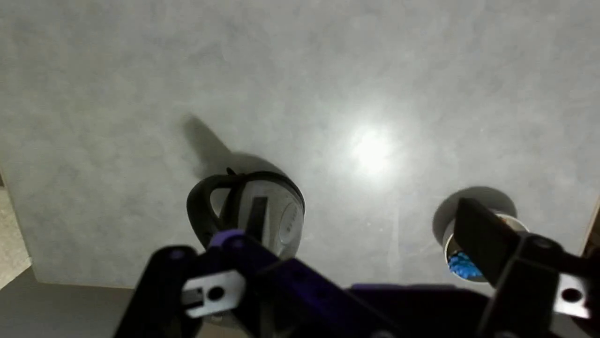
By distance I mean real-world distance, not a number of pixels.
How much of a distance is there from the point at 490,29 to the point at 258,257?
2.009 ft

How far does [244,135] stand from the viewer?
66.0cm

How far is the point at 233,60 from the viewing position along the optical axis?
23.94 inches

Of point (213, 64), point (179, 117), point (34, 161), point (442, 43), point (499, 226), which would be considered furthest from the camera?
point (34, 161)

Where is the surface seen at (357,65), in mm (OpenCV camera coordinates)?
(99, -183, 597)

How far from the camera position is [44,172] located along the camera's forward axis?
0.724 meters

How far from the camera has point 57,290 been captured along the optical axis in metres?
0.843

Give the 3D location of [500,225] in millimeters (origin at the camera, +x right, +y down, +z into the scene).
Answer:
(75, 20, 129)

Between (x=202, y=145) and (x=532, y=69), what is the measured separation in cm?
60.3

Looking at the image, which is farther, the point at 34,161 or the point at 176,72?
the point at 34,161

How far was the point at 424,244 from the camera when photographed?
28.65 inches

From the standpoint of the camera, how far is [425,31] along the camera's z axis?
0.569 meters

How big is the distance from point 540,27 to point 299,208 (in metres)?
0.498

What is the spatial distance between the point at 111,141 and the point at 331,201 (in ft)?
1.496

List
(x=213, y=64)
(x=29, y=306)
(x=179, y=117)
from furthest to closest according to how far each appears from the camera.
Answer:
1. (x=29, y=306)
2. (x=179, y=117)
3. (x=213, y=64)

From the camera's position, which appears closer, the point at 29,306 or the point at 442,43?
the point at 442,43

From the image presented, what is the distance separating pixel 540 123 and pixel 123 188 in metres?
0.819

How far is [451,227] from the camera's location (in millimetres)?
657

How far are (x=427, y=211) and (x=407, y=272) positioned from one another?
15.7 centimetres

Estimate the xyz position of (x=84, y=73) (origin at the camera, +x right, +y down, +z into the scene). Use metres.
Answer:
(-0.400, -0.180, 0.636)

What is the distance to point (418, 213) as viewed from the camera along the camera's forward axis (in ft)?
2.295

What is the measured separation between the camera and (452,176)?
2.178 feet

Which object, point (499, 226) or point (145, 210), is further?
point (145, 210)
